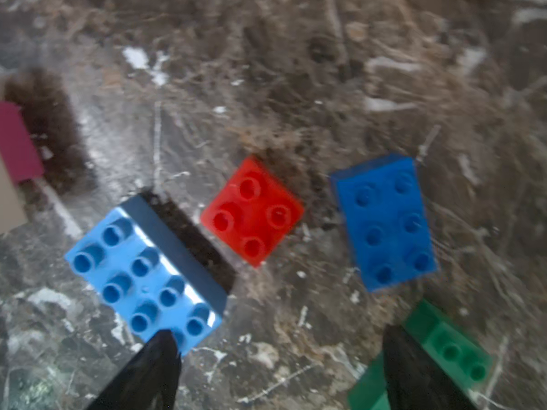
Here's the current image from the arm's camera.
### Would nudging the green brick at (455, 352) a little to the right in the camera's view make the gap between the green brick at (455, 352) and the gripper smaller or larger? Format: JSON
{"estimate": "larger"}

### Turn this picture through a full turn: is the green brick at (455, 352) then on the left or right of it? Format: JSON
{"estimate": "right"}

